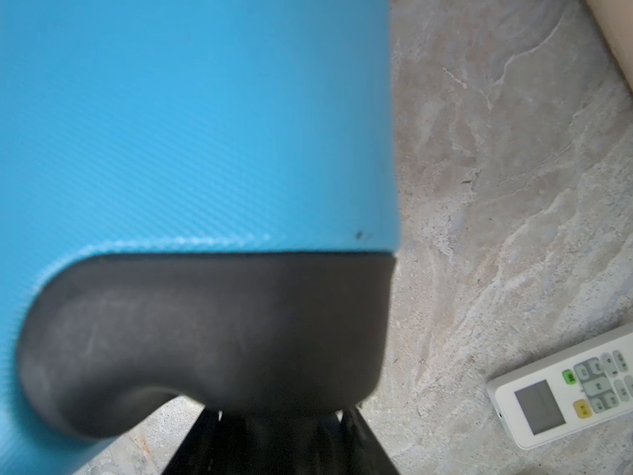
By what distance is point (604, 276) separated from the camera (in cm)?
27.7

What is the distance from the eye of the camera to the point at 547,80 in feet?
0.930

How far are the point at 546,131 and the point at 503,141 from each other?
0.034 meters

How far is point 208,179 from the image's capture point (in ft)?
0.157

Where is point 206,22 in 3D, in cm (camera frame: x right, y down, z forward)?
(-2.0, -3.6, 5.0)

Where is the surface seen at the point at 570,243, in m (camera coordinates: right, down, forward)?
(0.212, 0.007, 0.278)

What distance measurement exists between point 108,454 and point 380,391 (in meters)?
0.289

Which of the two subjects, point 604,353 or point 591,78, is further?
point 591,78

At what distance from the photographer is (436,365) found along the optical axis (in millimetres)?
269

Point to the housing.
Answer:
(215, 339)

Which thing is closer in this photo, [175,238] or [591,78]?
[175,238]

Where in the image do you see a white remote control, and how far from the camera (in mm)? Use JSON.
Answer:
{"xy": [579, 391], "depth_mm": 256}

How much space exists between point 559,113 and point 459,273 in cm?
14.9

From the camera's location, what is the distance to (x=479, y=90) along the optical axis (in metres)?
0.282

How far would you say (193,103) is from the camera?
1.93 inches

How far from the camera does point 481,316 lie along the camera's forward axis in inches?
10.73

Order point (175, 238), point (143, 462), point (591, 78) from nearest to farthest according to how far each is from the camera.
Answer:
point (175, 238) < point (143, 462) < point (591, 78)

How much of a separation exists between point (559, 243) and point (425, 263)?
0.110 metres

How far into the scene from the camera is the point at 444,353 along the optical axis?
0.270m
